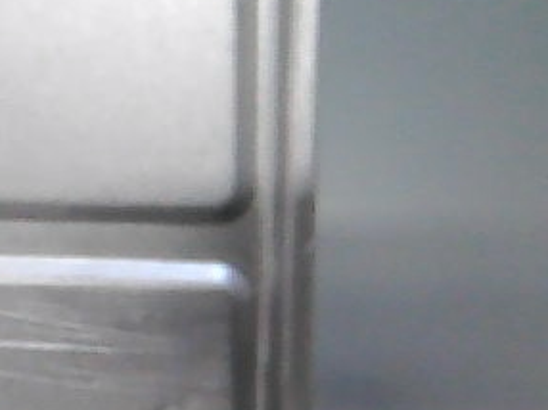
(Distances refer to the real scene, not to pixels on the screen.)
Distance from pixel 159,204 to pixel 213,69? -> I get 1.8 cm.
How far off is pixel 33,223 from whoever took this picture? -> Estimated at 12.2 cm.
What distance separates pixel 33,223 from pixel 188,152? -> Approximately 2.2 cm.
Please tell me whether pixel 485,391 or pixel 159,204 is farther from the camera. -> Pixel 485,391, by depth.
Depth to pixel 213,69, please. -> Maybe 11.6 cm.
Pixel 188,152 — depth? -> 11.9 cm from the camera.
I need to know: is pixel 48,108 nearer the camera than pixel 502,318 is? True or false? -> True
What is the direct line distance between pixel 502,318 and pixel 485,391? -> approx 7.6 cm
